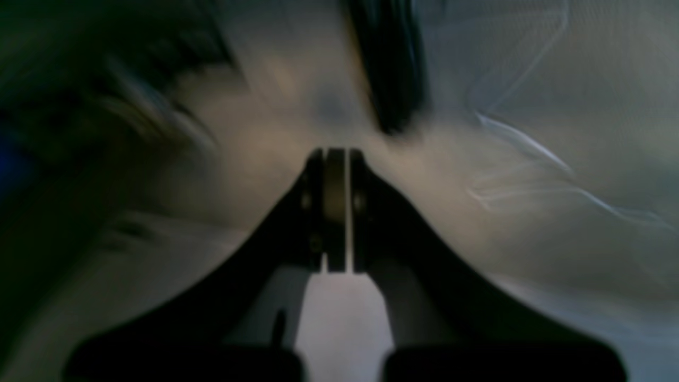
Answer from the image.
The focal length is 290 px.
please estimate depth for the point at x=675, y=220
Round it.

Around 0.17 m.

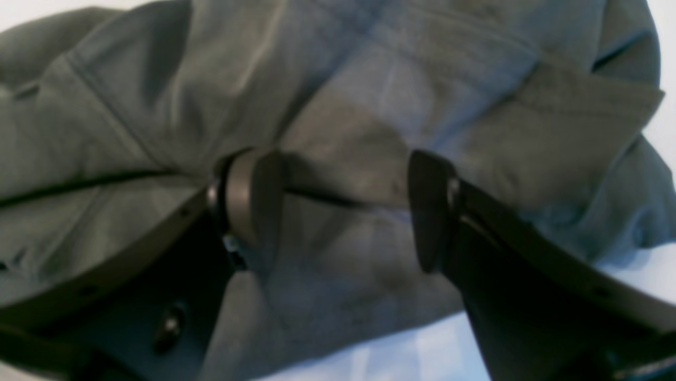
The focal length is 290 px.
please estimate depth for the point at x=670, y=111
Round it.

Around 0.14 m.

